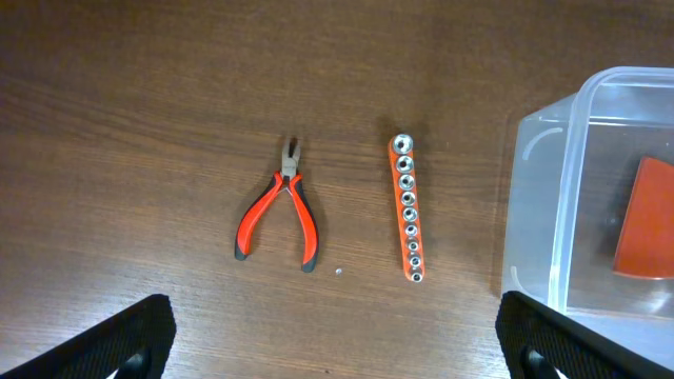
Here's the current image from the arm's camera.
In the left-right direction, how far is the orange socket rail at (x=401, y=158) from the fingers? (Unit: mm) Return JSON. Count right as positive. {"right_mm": 50}
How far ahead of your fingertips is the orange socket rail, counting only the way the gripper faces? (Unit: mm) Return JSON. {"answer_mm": 182}
